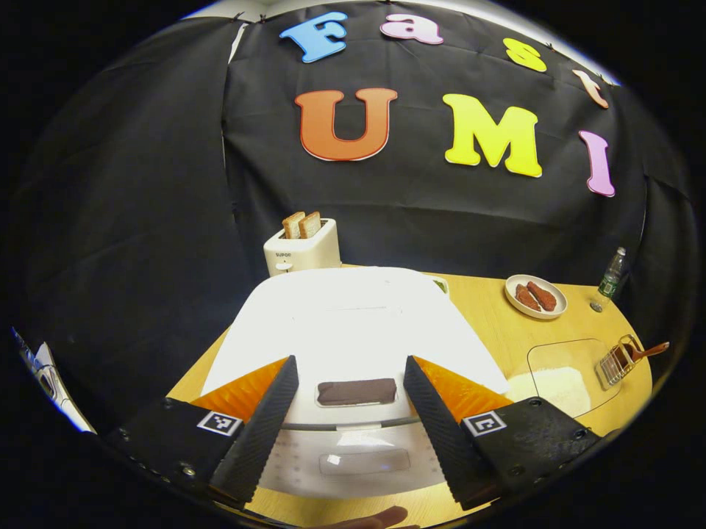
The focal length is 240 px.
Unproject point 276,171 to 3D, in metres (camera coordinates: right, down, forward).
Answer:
(-0.250, -0.345, 0.683)

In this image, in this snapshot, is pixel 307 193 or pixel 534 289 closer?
pixel 534 289

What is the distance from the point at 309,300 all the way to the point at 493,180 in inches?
26.85

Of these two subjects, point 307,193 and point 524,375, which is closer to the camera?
point 524,375

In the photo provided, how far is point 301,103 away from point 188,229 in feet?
1.889

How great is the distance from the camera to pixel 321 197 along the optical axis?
718mm

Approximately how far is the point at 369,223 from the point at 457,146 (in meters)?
0.403

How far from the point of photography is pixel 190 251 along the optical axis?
61.5 cm

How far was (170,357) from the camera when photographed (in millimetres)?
572

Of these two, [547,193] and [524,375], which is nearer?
[524,375]

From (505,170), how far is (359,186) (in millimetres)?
480

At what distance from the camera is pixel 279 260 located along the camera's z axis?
1.498ft

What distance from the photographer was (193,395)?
0.878 feet

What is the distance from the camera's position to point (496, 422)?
5.7cm

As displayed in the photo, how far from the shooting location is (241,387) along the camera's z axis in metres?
0.101

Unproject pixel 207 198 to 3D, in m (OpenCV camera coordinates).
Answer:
(-0.470, -0.244, 0.621)

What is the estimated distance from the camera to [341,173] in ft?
2.216
